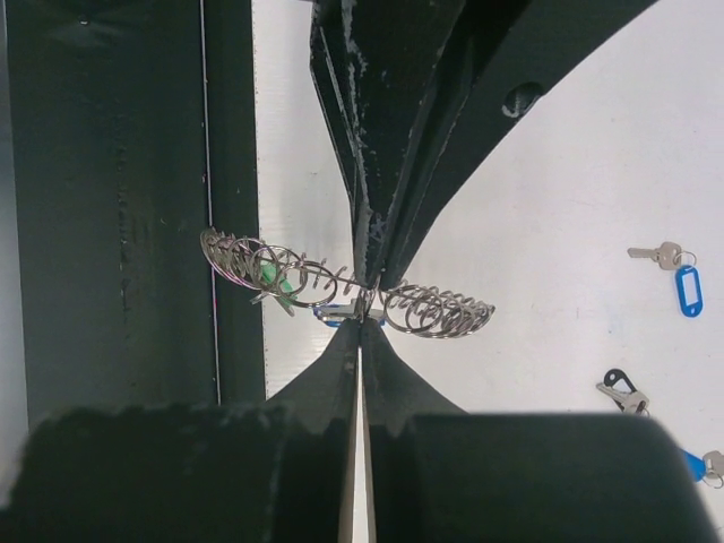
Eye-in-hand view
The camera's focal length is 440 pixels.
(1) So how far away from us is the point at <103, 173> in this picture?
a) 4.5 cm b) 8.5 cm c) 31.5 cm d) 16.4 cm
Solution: c)
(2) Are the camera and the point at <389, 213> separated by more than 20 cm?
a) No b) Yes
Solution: a)
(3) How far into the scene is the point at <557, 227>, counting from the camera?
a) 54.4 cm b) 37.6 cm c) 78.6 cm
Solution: b)
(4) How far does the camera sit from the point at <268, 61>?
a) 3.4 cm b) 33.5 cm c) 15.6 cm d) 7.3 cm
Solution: b)
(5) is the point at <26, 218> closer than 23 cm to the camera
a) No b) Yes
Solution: a)
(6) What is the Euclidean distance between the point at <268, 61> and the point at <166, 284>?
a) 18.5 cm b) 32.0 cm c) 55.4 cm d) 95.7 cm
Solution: a)
